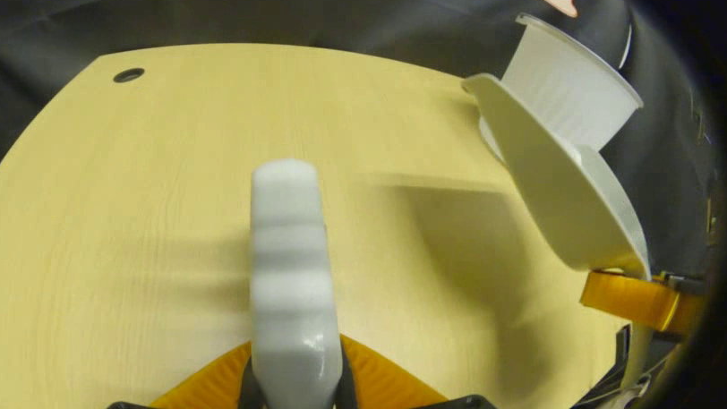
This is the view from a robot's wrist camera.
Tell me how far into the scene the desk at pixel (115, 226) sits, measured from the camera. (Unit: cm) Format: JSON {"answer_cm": 18.0}
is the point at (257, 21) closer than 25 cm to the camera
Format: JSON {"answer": false}
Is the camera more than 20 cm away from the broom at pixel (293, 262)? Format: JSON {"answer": false}
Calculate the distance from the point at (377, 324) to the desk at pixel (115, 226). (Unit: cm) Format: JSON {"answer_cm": 25.3}
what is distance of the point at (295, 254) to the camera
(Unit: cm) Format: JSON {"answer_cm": 12.3}
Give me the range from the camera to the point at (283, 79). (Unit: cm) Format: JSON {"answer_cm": 40.4}
